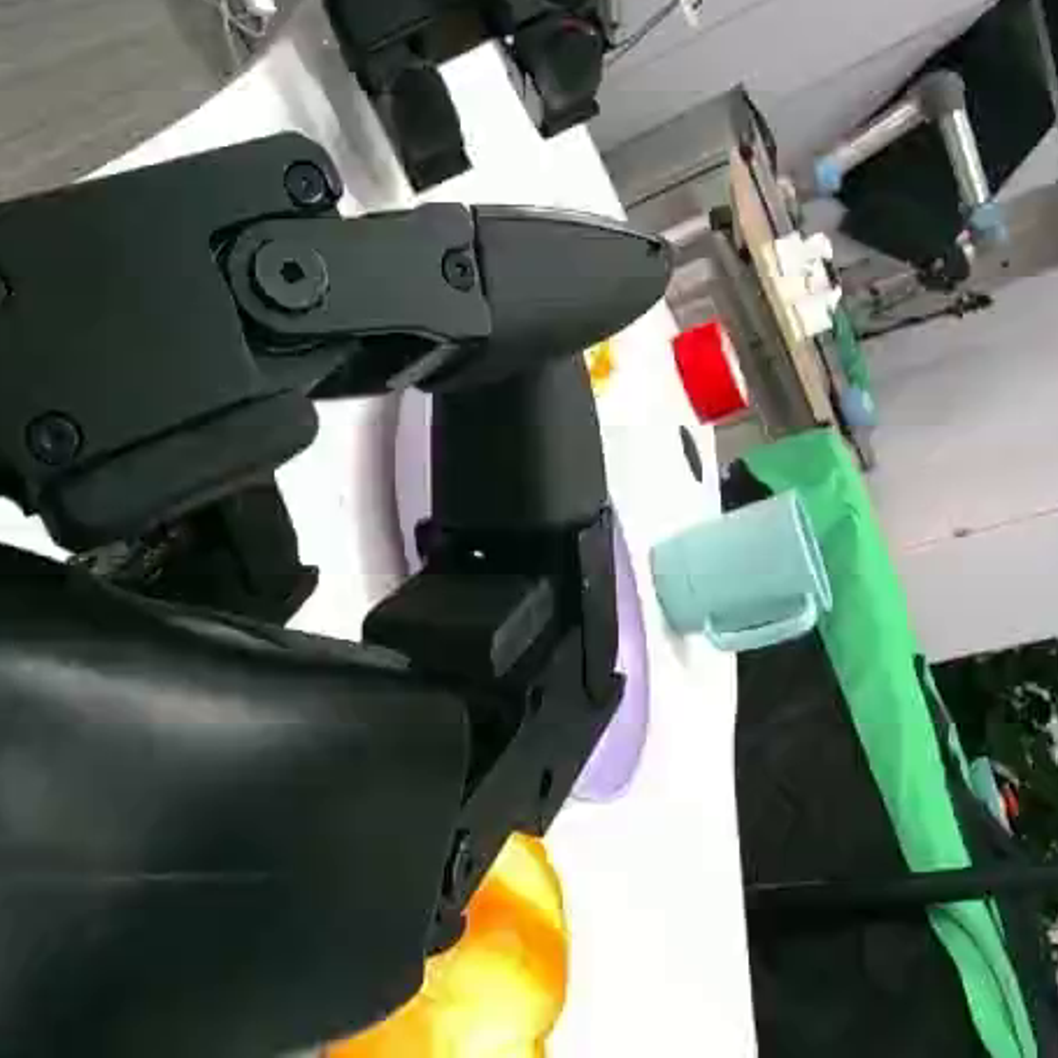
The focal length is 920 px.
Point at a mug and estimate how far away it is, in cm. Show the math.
Position in the image: (740, 577)
Opposite edges: (718, 514), (764, 646)
Size in the image = sqrt((764 - 718)^2 + (646 - 514)^2) = 140 px
Actual size: about 9.0 cm
Distance from the camera = focal length * actual size / size in the image = 920 * 9.0 / 140 = 59.1 cm
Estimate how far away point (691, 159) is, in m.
2.187
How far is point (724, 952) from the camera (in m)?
0.486
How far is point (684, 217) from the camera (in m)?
2.060
